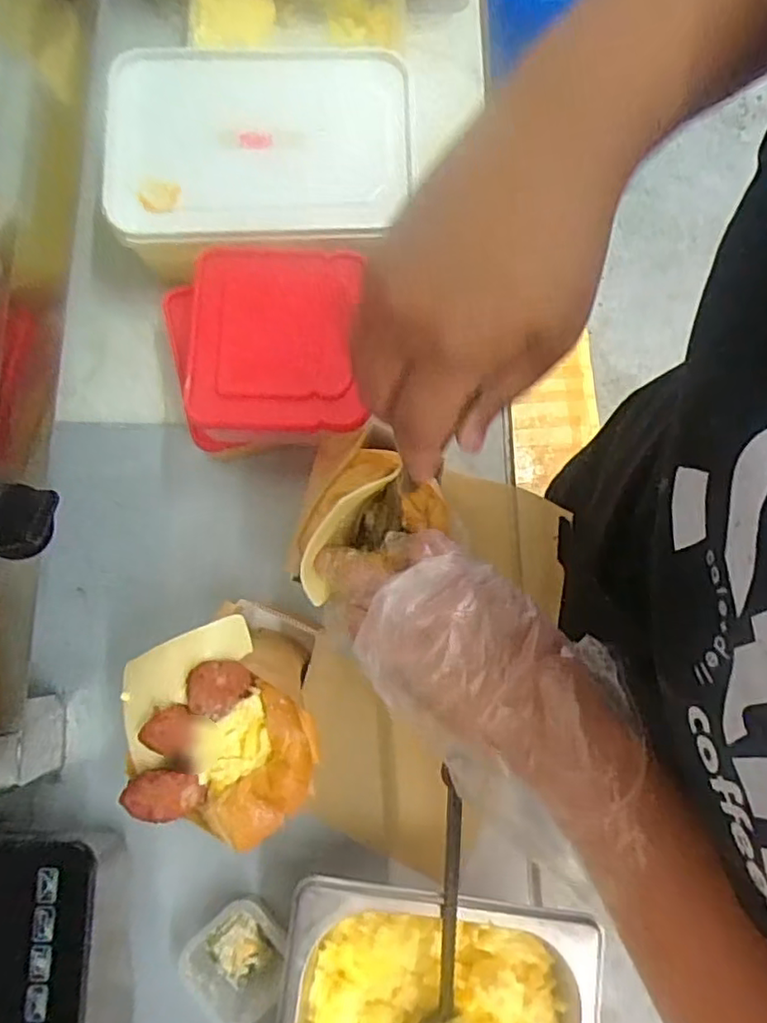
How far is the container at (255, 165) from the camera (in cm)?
45.0
